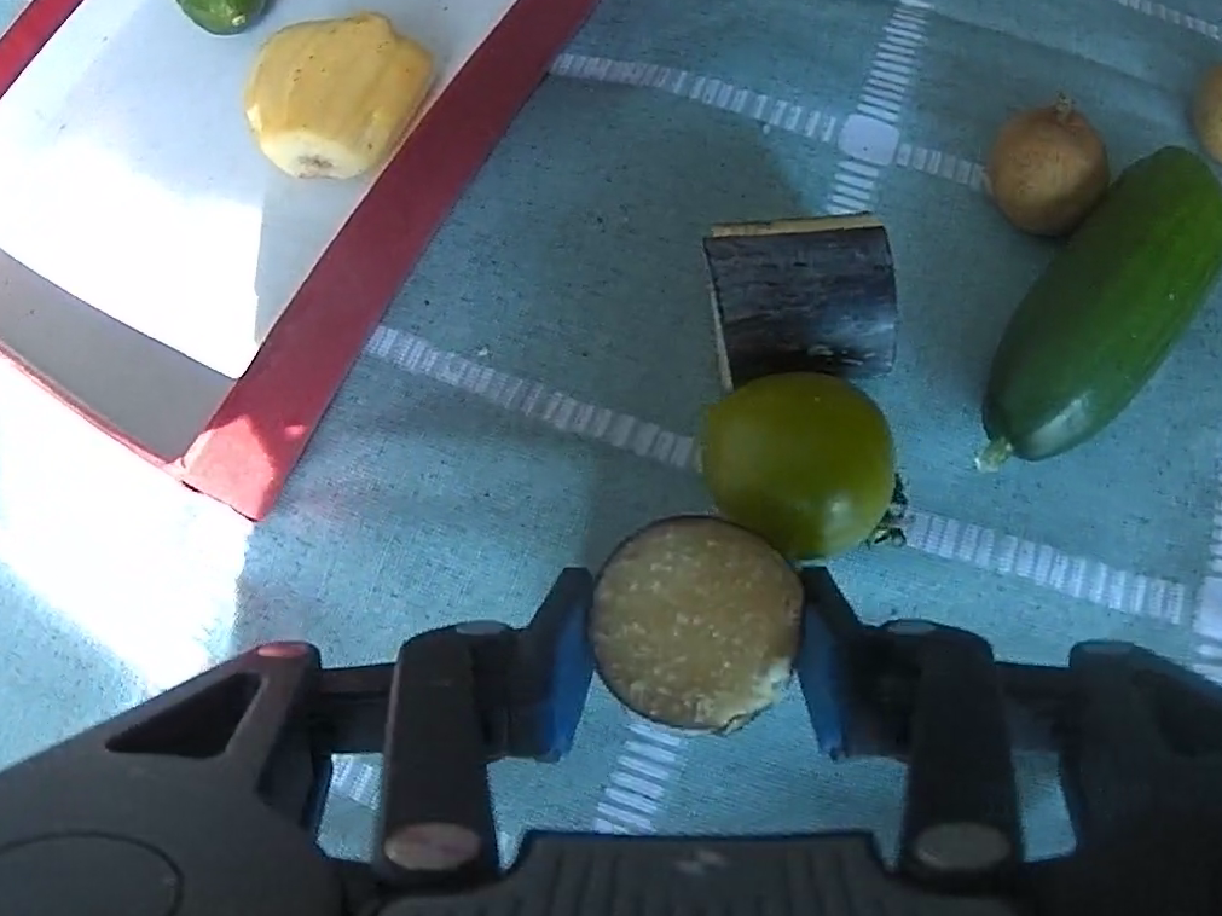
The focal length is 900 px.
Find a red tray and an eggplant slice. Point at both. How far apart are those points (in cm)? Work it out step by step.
Red tray: at (534, 3), depth ~ 20.5 cm
Eggplant slice: at (694, 638), depth ~ 13.1 cm
Gap in the image plane ~ 13.5 cm
Depth gap = 20.5 - 13.1 = 7.4 cm
Straight-line distance = sqrt(gap in the image plane**2 + depth gap**2) = sqrt(13.5**2 + 7.4**2) = 15.4 cm
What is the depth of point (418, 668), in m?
0.090
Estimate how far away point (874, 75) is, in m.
0.225
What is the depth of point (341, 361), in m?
0.189
